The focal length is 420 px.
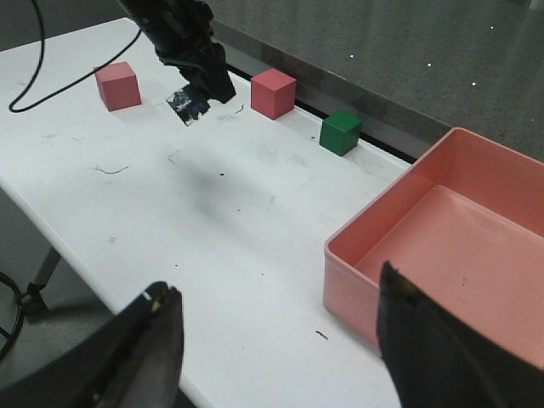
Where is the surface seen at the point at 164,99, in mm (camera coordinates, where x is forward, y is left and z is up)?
(795, 199, 178)

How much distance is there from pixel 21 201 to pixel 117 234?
15.6 cm

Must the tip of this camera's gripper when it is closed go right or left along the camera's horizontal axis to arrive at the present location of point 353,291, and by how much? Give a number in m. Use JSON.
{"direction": "right", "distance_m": 0.081}

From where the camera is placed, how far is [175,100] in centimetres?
50.3

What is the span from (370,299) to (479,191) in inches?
11.96

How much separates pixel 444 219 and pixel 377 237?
0.116 m

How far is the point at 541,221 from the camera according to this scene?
22.30 inches

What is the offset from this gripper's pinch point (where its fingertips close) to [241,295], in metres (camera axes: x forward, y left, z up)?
(0.378, 0.036, -0.088)

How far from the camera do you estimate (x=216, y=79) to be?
47.9 cm

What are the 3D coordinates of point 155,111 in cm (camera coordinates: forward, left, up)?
(76.4, 20.8, 15.0)

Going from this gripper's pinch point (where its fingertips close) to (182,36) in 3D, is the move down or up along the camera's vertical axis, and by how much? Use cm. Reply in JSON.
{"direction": "up", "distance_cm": 20.1}

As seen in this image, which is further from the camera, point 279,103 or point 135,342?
point 279,103

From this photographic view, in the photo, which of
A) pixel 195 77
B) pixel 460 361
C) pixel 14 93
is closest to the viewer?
pixel 460 361

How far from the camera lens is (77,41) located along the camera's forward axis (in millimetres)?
949

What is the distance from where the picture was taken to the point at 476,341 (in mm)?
78

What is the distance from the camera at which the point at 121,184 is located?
62.1 centimetres

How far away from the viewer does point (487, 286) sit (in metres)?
0.516

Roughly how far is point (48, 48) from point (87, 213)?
1.768 feet

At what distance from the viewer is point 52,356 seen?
119.4 cm

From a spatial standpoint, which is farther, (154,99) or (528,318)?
(154,99)

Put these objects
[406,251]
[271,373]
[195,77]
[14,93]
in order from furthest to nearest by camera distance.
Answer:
[14,93] > [406,251] > [195,77] > [271,373]

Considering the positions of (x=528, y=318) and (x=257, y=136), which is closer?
(x=528, y=318)

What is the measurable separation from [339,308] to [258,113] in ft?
1.407

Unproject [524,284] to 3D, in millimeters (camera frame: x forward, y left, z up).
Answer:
(521, -315, -111)

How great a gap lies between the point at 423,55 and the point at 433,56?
17 millimetres

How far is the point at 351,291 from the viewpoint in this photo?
0.426m

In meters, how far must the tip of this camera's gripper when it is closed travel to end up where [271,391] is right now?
0.342
